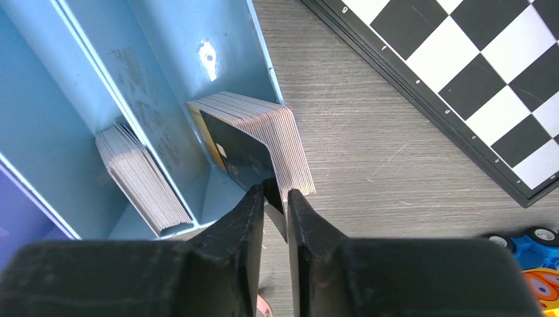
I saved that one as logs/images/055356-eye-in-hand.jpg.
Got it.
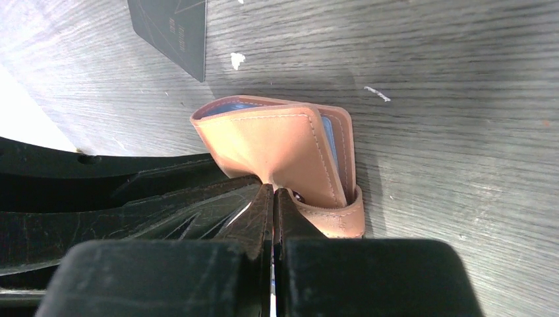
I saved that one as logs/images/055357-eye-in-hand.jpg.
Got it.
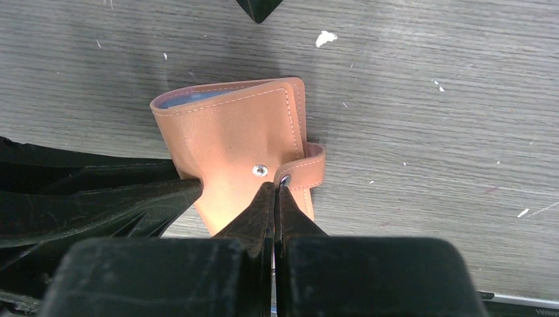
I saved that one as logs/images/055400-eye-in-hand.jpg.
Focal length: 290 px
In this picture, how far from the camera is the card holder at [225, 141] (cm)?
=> about 14.9 centimeters
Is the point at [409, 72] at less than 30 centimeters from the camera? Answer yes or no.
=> yes
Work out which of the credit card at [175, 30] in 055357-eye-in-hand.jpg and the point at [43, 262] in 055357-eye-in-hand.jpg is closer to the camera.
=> the point at [43, 262] in 055357-eye-in-hand.jpg
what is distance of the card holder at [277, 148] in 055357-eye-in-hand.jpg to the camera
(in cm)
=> about 12.4 centimeters
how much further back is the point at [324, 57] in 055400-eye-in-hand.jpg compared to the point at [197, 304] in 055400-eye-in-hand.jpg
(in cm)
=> about 11.6 centimeters
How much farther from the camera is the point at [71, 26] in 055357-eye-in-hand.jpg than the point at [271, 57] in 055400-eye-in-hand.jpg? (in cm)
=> 6.1 centimeters
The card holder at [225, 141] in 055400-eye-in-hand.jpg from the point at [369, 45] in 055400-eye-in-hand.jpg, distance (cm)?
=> about 8.7 centimeters
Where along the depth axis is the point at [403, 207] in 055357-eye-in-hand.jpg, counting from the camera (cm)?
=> about 12.7 centimeters
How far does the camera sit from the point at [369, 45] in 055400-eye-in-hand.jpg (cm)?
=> about 14.1 centimeters
